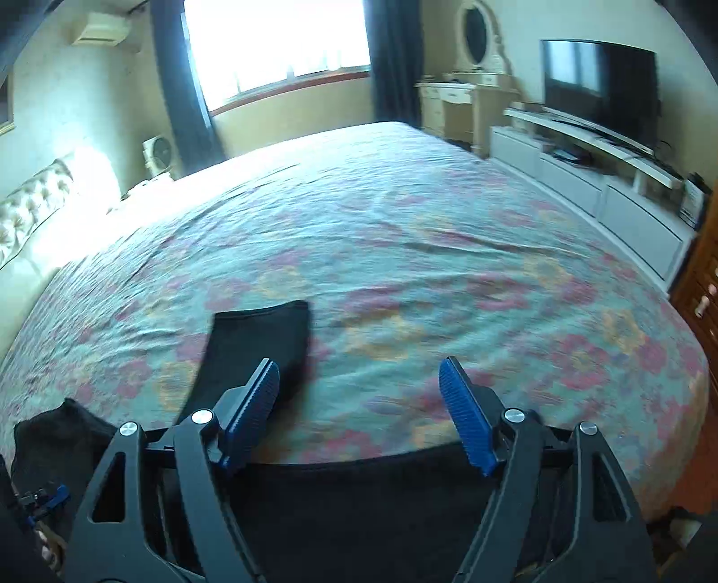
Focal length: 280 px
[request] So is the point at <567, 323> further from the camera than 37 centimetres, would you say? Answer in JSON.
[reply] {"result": false}
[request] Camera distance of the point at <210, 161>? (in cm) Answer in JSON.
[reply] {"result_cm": 242.3}
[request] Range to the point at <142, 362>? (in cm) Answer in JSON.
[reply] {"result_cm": 27.8}
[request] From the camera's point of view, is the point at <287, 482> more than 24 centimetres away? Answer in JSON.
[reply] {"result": false}
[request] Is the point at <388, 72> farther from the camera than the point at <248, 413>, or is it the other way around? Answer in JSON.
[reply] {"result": "point at <388, 72>"}
